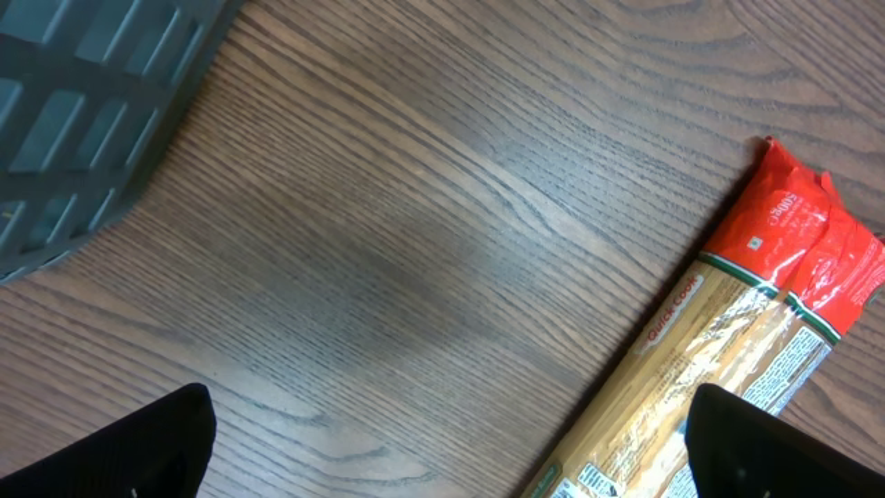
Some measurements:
<question>lateral offset of the pasta package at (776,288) from the end effector's fingertips. Measure in inches.</question>
<answer>6 inches to the right</answer>
<question>Looking at this photo, what's the depth of the pasta package (inches)?</question>
<answer>About 9 inches</answer>
